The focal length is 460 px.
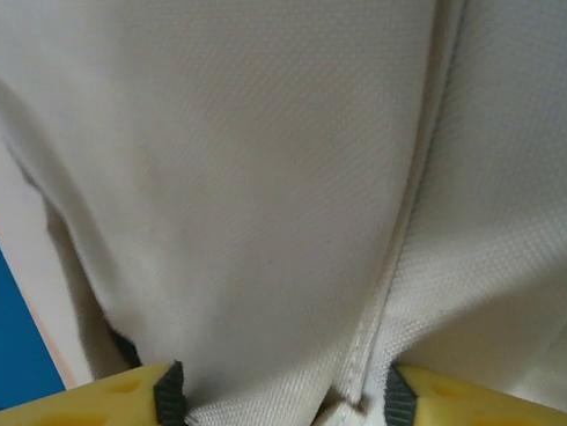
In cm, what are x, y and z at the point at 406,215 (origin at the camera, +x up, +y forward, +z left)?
(-0.1, 8.2, -2.2)

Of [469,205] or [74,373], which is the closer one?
[469,205]

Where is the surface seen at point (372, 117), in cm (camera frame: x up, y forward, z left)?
(1.6, 7.5, -1.4)

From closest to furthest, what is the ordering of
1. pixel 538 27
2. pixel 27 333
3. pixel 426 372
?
1. pixel 538 27
2. pixel 426 372
3. pixel 27 333

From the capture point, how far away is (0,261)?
23.30 inches

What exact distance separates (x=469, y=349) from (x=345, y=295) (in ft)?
0.087

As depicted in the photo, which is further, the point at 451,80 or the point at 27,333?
the point at 27,333

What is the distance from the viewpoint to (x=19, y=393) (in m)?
0.610

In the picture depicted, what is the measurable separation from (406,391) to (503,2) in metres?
0.064

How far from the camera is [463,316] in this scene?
0.276ft

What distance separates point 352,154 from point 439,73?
0.060 ft

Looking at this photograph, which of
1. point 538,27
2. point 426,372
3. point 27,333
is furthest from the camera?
point 27,333

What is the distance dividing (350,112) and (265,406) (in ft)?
0.203

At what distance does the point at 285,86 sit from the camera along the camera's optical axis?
0.258 ft

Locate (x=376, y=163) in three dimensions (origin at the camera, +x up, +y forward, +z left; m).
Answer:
(0.008, 0.077, -0.016)

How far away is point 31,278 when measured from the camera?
61.3 centimetres

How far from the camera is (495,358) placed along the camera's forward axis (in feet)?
0.289

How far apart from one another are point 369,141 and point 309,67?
0.016 meters

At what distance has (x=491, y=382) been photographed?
0.091 metres

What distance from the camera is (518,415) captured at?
2.77 inches

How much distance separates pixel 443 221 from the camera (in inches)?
3.08

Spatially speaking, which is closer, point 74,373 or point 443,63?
point 443,63

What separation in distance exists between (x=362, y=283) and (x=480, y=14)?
0.156ft
